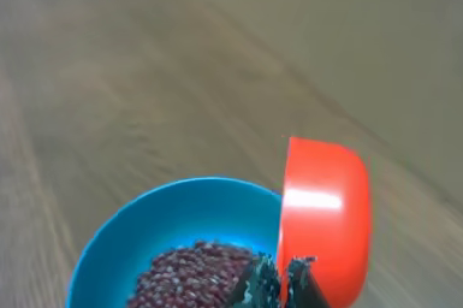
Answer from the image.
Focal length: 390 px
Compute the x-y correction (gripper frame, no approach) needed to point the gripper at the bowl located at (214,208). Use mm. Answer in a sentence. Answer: It's 64 millimeters left and 122 millimeters down.
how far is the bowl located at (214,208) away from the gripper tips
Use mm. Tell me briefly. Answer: 250 millimeters.
